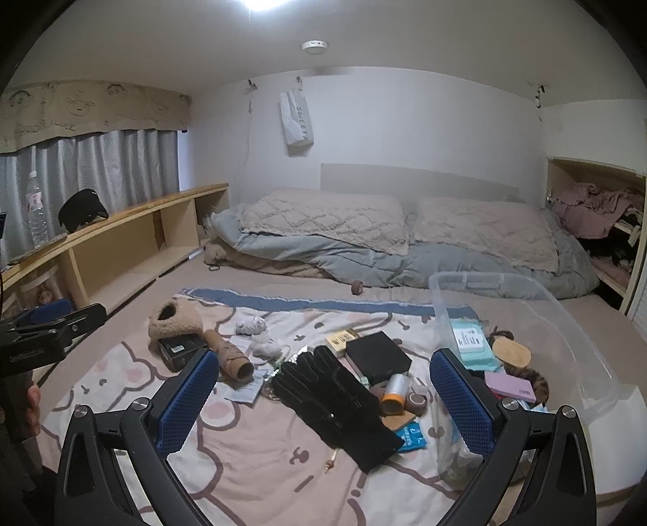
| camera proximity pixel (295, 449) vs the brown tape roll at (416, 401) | Pixel (295, 449). |
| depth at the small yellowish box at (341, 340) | 55.5 cm. |
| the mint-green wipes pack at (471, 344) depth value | 37.9 cm. |
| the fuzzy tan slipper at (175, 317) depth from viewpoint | 49.3 cm. |
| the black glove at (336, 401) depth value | 38.5 cm. |
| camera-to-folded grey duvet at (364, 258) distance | 89.0 cm. |
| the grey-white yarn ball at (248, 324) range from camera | 60.4 cm. |
